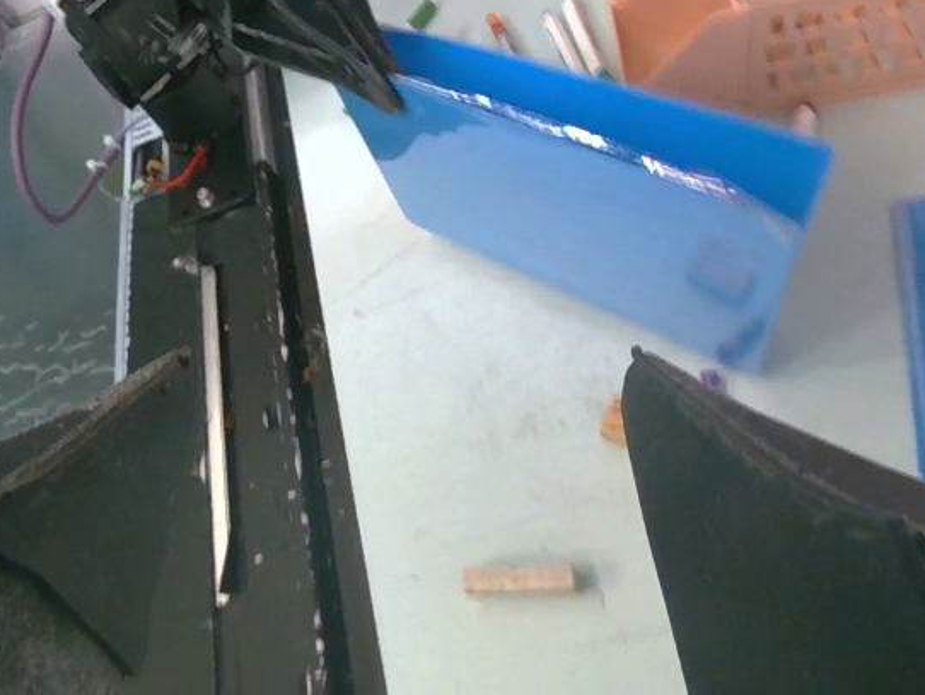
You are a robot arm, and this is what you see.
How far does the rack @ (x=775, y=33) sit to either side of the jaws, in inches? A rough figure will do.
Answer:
Right: 8 in
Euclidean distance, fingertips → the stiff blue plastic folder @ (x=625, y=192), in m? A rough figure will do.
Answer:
0.18 m
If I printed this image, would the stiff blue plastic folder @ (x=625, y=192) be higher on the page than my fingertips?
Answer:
Yes
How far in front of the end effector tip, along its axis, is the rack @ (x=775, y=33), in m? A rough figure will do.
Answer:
0.28 m
